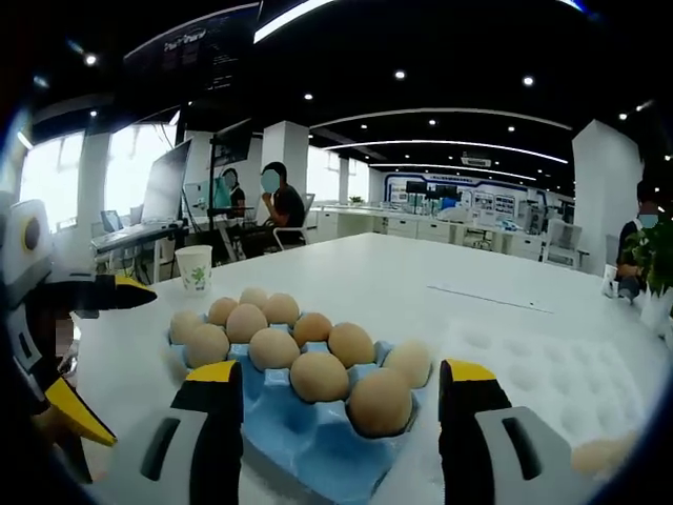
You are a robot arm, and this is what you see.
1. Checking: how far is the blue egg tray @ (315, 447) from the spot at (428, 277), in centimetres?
44.3 centimeters
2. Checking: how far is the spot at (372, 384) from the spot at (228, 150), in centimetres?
180.7 centimeters
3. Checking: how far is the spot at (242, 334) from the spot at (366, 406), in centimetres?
12.0 centimeters
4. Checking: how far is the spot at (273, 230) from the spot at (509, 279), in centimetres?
183.0 centimeters
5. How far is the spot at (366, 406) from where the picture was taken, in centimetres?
11.2 centimeters
